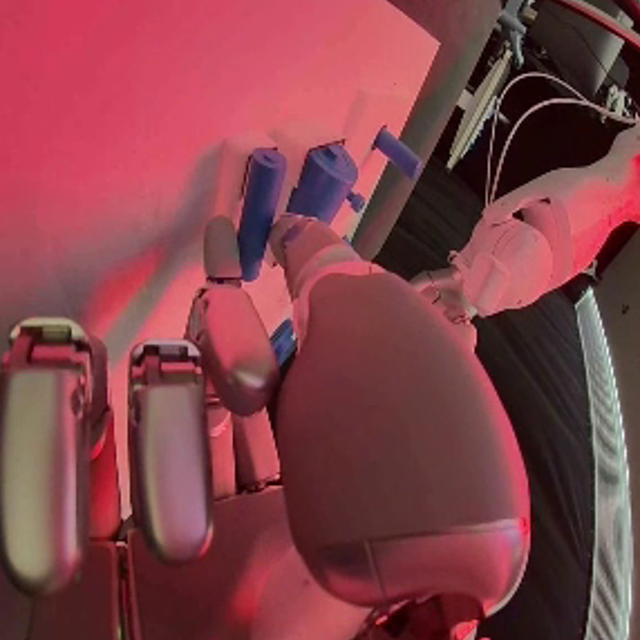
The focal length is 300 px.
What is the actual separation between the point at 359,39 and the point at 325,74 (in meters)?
0.032

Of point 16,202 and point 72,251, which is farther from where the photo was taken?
point 72,251

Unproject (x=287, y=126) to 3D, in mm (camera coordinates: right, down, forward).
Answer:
(-15, -77, 137)

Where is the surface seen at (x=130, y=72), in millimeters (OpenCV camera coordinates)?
(-52, -57, 62)

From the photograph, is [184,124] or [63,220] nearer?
[63,220]

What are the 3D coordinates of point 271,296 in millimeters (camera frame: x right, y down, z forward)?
(-45, -18, 278)

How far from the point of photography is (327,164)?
0.459ft

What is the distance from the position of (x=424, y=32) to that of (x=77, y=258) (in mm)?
288

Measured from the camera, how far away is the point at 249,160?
0.112 m

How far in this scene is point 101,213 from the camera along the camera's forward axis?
0.259ft

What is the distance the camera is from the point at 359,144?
0.225m

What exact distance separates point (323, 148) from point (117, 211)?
10.0cm

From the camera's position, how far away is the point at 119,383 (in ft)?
0.442

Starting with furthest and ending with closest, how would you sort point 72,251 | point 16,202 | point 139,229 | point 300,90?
point 300,90 > point 139,229 > point 72,251 > point 16,202

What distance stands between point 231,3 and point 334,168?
79 mm

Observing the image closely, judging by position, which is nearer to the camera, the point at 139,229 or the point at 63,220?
the point at 63,220

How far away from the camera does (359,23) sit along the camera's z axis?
13.6 centimetres

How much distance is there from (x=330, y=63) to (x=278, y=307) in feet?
0.683

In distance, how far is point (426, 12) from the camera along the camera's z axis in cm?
19.4

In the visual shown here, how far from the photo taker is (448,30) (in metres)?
0.261

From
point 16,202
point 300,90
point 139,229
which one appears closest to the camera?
point 16,202

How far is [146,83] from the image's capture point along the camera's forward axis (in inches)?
2.70
